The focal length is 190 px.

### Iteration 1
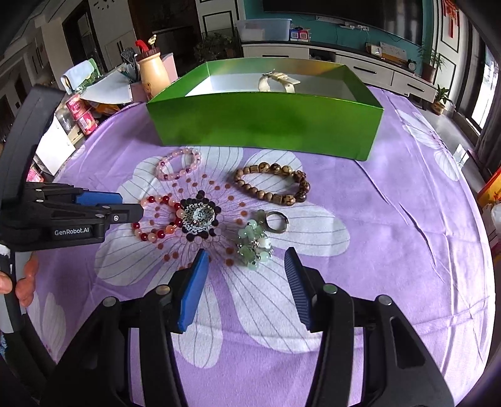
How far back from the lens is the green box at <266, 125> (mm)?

195 millimeters from the camera.


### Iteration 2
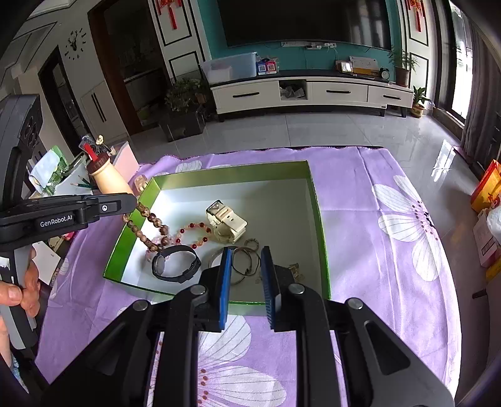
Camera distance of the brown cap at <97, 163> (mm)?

About 312 millimeters from the camera.

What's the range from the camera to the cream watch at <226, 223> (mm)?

It's roughly 244 millimeters from the lens.

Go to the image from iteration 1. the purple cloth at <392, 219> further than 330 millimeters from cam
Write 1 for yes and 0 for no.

0

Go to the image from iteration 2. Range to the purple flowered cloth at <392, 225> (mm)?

Approximately 246 millimeters.

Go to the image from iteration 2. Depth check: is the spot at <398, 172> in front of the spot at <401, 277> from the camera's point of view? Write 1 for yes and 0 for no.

0

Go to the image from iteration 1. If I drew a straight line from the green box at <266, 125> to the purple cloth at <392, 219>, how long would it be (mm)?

That's roughly 163 millimeters.

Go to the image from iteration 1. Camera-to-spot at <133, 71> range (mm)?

Close to 374 millimeters.

